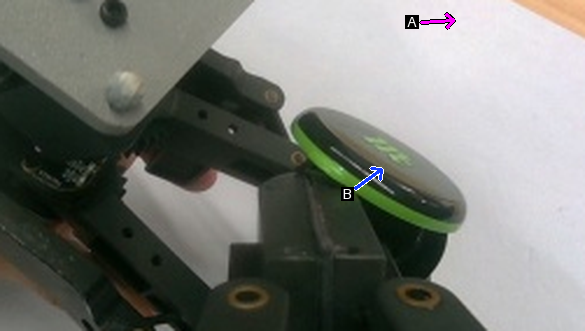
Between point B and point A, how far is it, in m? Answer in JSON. {"estimate_m": 0.225}
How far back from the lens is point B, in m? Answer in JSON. {"estimate_m": 0.126}
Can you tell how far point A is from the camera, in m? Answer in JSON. {"estimate_m": 0.319}
